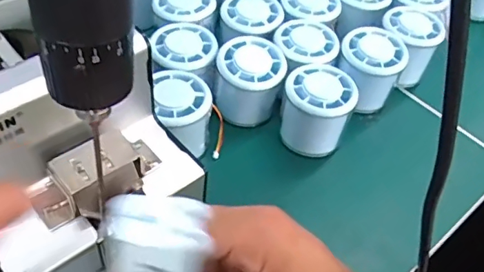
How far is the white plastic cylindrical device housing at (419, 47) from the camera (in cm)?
47.4
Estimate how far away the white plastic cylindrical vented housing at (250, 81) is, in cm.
42.0
